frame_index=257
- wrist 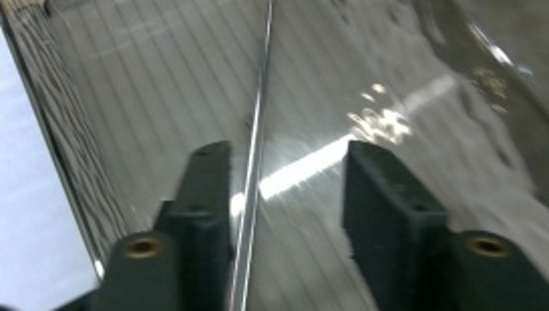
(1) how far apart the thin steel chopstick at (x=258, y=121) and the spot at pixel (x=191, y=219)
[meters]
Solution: 0.151
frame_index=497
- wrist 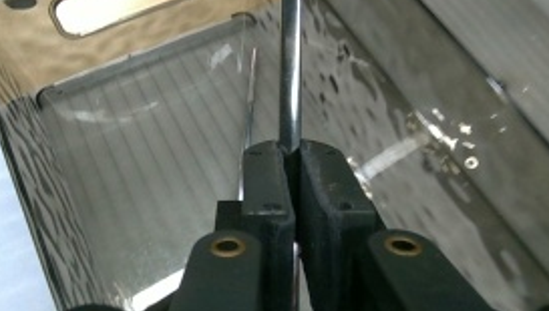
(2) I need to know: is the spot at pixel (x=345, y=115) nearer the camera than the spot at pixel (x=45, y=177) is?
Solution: no
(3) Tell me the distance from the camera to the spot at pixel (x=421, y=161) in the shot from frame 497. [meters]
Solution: 0.193
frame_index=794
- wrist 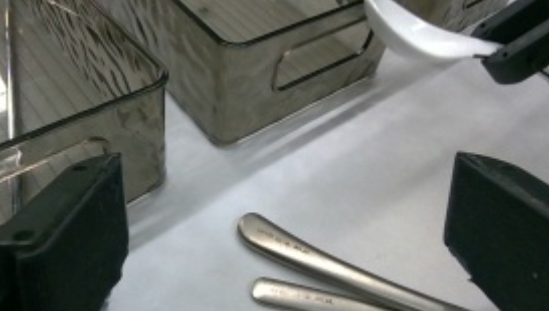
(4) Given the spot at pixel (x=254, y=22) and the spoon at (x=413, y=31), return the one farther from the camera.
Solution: spot at pixel (x=254, y=22)
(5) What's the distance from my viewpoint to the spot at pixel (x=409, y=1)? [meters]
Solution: 0.346
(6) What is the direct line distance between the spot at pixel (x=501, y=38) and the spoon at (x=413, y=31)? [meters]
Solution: 0.056
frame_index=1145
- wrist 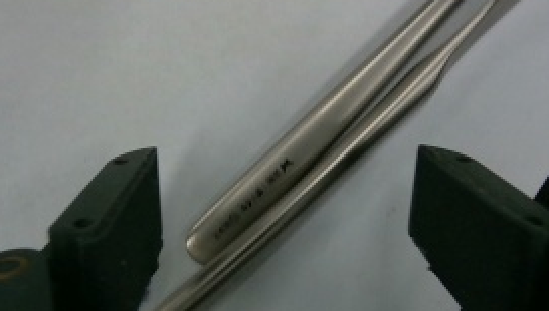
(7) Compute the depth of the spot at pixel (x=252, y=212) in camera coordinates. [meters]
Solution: 0.126
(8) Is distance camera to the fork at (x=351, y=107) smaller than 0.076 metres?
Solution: no
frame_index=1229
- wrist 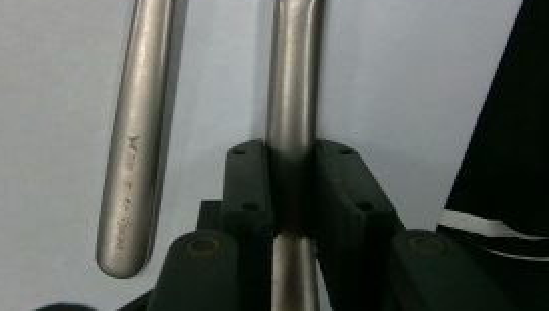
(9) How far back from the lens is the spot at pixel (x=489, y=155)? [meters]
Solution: 0.180
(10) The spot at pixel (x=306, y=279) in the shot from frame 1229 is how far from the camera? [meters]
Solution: 0.100
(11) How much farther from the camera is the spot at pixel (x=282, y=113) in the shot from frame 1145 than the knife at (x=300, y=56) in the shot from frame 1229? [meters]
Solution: 0.025
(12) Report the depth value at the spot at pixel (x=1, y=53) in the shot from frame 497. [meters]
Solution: 0.212
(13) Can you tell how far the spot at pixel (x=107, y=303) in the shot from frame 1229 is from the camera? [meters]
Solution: 0.118
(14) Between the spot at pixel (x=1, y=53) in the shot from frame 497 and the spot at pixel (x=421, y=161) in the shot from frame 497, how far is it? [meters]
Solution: 0.210
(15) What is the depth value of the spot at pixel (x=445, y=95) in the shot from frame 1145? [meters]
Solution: 0.130
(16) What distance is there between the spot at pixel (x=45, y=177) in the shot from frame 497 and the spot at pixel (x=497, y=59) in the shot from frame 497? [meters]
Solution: 0.281
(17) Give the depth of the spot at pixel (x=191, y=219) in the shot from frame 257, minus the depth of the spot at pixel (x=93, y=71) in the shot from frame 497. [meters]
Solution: -0.188
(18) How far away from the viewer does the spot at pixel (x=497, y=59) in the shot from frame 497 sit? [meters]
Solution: 0.294
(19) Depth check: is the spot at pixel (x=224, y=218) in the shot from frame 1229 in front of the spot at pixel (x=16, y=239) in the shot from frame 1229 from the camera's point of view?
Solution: yes
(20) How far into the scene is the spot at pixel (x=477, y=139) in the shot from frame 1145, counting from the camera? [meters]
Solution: 0.133
